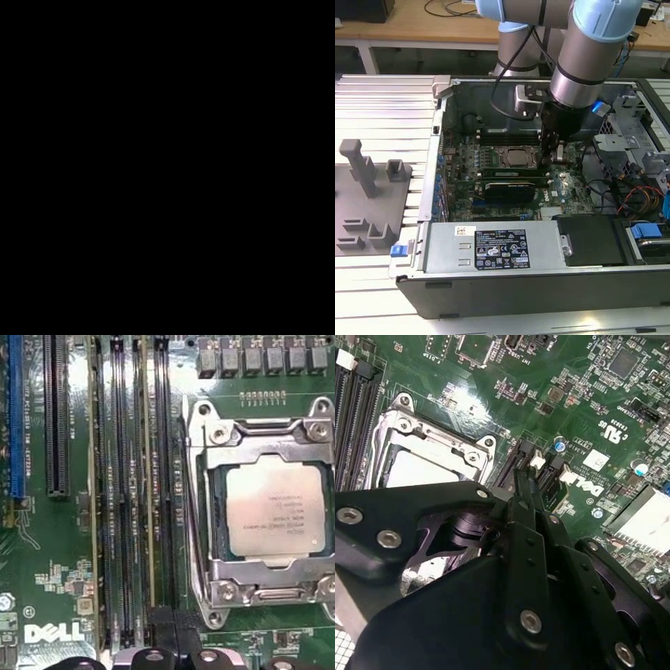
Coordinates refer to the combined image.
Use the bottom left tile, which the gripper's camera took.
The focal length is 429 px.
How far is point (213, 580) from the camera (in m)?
0.189
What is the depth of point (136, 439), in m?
0.195
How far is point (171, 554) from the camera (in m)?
0.192
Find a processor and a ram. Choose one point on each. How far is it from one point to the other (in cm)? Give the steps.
Processor: at (272, 511), depth ≈ 18.9 cm
Ram: at (148, 469), depth ≈ 19.5 cm
Difference in the image plane ≈ 5.8 cm
Depth difference = 19.5 - 18.9 = 0.6 cm
Total distance = √(difference in the image plane² + depth difference²) = √(5.8² + 0.6²) = 5.8 cm
